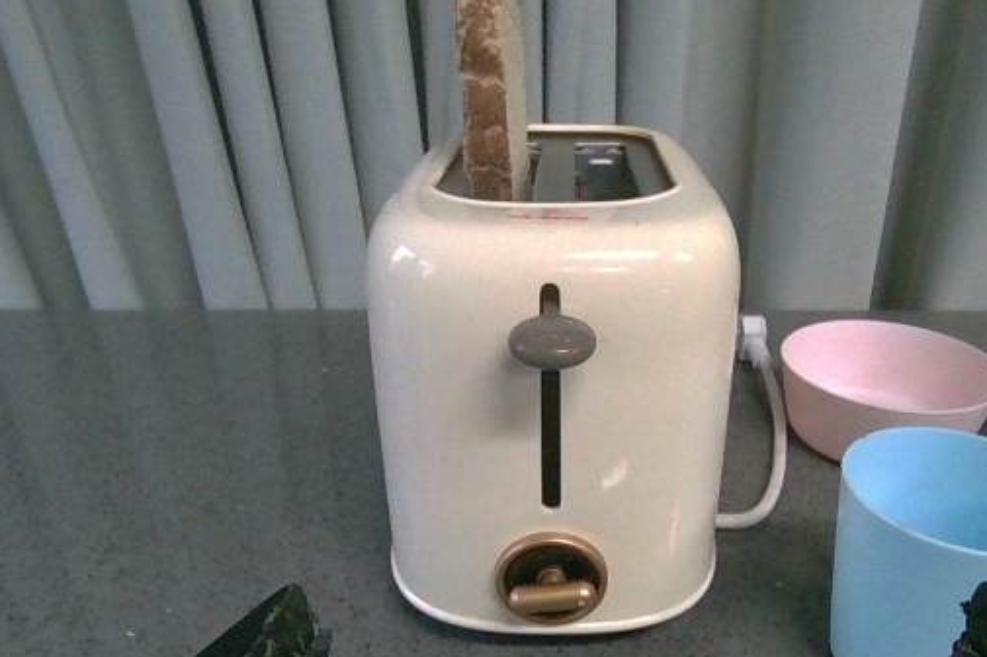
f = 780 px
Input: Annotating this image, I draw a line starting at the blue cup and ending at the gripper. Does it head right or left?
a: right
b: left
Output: b
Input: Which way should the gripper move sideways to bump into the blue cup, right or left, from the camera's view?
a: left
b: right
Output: b
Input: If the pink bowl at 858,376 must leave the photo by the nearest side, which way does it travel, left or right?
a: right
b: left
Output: a
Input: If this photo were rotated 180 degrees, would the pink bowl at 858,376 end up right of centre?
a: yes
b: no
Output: b
